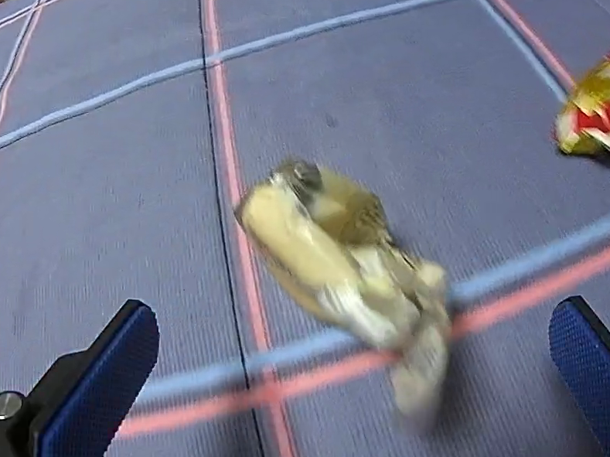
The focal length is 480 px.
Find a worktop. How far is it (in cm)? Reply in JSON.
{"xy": [108, 113], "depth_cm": 22.6}
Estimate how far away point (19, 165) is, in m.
0.212
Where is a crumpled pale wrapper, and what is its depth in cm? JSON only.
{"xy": [348, 275], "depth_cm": 11.2}
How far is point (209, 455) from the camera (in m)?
0.128
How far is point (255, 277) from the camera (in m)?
0.166
